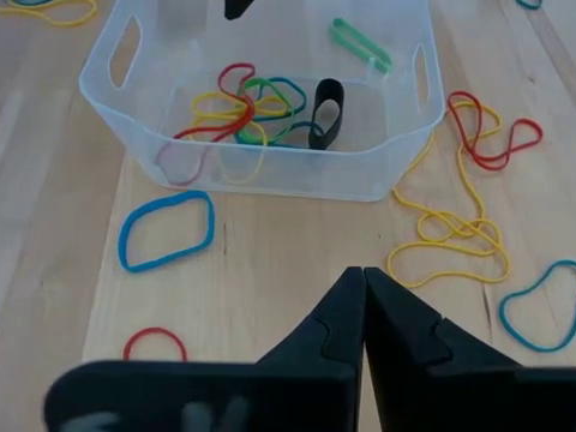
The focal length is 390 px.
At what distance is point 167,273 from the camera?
24.4cm

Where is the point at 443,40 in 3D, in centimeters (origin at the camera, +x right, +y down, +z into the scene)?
(15.0, -16.9, 36.1)

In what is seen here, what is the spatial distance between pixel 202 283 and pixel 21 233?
120 mm

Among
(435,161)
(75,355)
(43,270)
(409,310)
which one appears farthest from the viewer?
(435,161)

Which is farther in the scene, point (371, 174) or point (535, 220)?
point (535, 220)

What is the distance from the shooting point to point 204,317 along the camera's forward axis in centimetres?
23.0

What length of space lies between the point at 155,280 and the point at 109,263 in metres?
0.03

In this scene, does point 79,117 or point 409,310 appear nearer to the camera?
point 409,310

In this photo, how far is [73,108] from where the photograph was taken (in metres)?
0.31

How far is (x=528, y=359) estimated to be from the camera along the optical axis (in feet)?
0.70

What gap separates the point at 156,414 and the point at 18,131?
327 millimetres

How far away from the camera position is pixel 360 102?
1.043ft

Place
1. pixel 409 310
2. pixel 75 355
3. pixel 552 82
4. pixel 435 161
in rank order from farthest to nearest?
pixel 552 82 → pixel 435 161 → pixel 75 355 → pixel 409 310

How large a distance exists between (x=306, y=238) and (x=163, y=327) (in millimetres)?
100

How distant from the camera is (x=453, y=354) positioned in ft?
0.19

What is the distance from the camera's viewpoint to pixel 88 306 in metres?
0.23

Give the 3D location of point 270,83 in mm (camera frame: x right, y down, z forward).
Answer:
(-13, -107, 318)

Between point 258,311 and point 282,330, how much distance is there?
18 millimetres

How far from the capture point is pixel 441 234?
25.6 centimetres

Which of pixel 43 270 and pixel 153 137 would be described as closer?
pixel 153 137

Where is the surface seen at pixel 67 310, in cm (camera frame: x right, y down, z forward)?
(-12.5, 5.4, 23.2)

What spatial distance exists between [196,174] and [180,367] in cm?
22.9

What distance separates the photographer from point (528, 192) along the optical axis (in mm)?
274
